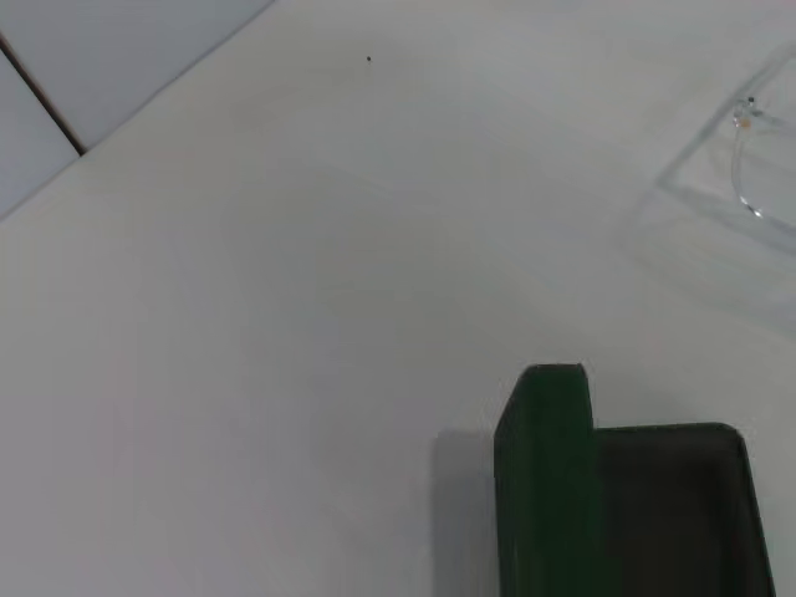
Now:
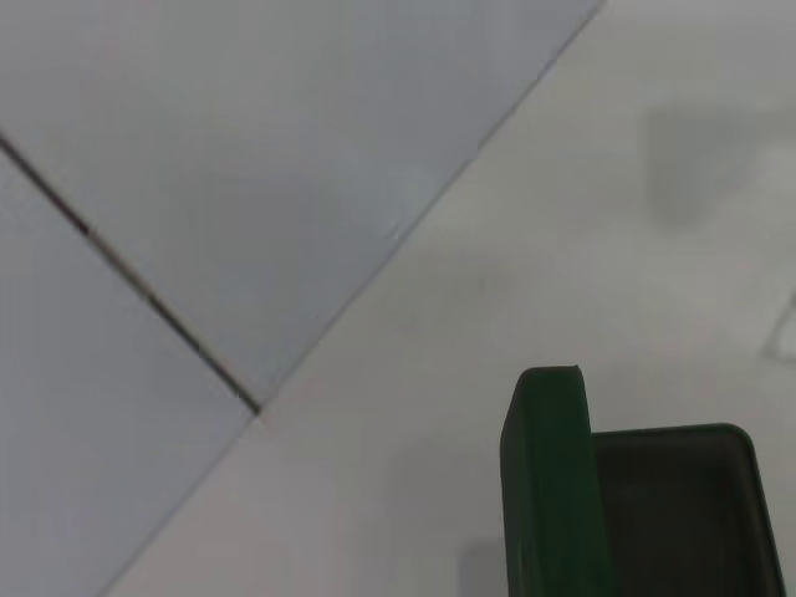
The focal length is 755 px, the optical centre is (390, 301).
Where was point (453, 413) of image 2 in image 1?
[316, 196]
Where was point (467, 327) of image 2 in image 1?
[348, 104]
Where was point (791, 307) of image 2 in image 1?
[697, 140]
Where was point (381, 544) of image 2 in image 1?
[211, 323]
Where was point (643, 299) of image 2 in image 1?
[547, 106]
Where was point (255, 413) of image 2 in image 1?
[79, 155]
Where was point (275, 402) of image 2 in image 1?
[105, 145]
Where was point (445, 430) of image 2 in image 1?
[304, 214]
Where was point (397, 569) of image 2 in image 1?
[225, 351]
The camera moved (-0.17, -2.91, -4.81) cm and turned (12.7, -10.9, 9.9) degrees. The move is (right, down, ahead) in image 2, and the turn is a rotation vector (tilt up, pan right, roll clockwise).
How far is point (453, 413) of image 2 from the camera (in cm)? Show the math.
Same point in image 1: (316, 196)
Lens distortion: small
Corrected for the turn = (316, 196) rotated by (-12.7, 10.9, -9.9) degrees = (458, 366)
Parallax in y = 366 − 413 = -47 px
Pixels from centre = 366 − 301 = 65 px
Depth = (focal length × move down − pixels from centre × move ahead) / parallax = (755 × (-2.91) − 65 × (-4.81)) / (-47) = (-2197.05 − (-312.65)) / (-47) = -1884.4 / (-47) = 40.1 cm
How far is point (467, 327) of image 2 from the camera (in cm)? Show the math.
Same point in image 1: (348, 104)
Lens distortion: small
Corrected for the turn = (348, 104) rotated by (-12.7, 10.9, -9.9) degrees = (473, 272)
Parallax in y = 272 − 327 = -55 px
Pixels from centre = 272 − 301 = -29 px
Depth = (focal length × move down − pixels from centre × move ahead) / parallax = (755 × (-2.91) − (-29) × (-4.81)) / (-55) = (-2197.05 − 139.49) / (-55) = -2336.54 / (-55) = 42.5 cm
